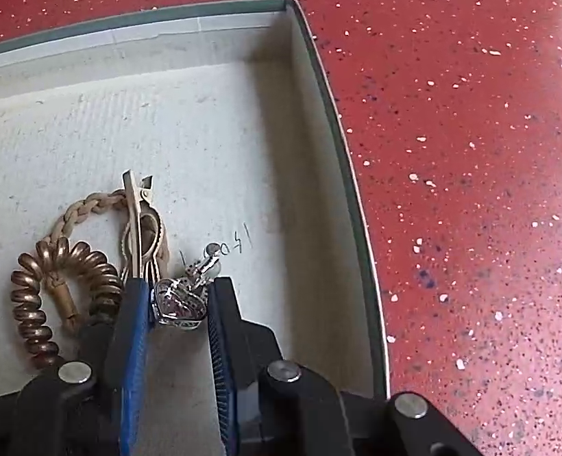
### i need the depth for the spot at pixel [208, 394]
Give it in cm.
12.4

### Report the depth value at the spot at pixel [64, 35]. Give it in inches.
6.3

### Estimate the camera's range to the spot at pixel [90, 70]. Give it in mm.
179

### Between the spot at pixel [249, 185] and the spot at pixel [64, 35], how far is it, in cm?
11.2

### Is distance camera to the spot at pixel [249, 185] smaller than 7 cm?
no

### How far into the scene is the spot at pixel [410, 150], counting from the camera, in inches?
6.8

